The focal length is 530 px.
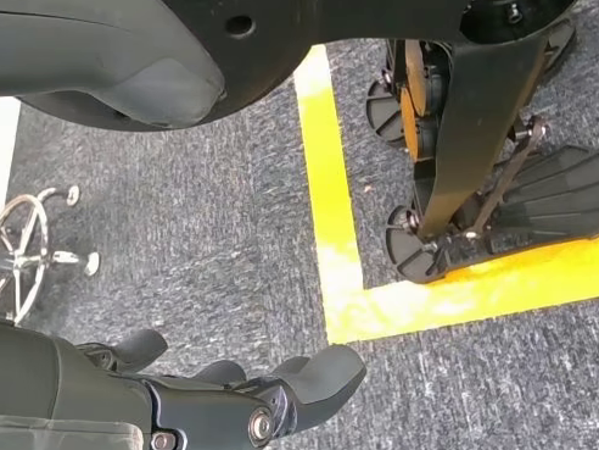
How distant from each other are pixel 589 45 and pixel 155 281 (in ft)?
2.66

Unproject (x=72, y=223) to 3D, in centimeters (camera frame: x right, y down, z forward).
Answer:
(-61.0, -0.3, 133.6)

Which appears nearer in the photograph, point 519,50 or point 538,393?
point 519,50

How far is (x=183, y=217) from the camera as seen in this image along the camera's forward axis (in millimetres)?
1056

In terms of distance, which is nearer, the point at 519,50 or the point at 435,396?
the point at 519,50

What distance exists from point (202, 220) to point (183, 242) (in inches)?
2.49

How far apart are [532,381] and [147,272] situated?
29.17 inches

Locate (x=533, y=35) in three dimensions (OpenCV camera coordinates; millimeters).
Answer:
(122, -100, 299)

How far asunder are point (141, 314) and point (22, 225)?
634 millimetres

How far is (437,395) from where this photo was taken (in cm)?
67.3

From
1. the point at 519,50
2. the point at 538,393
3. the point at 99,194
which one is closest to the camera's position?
the point at 519,50

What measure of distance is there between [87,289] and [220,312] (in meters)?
0.47

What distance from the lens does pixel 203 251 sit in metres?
0.99

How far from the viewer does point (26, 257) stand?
1.25 meters

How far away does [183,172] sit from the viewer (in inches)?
43.06

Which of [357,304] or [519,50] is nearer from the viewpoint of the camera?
[519,50]

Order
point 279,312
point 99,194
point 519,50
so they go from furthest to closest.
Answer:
point 99,194, point 279,312, point 519,50

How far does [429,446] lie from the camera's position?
0.66m

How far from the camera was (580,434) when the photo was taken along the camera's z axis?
580 millimetres

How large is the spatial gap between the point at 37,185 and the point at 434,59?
1.49 m

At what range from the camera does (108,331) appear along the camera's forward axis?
3.652 feet

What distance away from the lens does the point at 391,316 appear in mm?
738

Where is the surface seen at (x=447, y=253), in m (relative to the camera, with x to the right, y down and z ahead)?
(0.178, 0.035, 0.681)
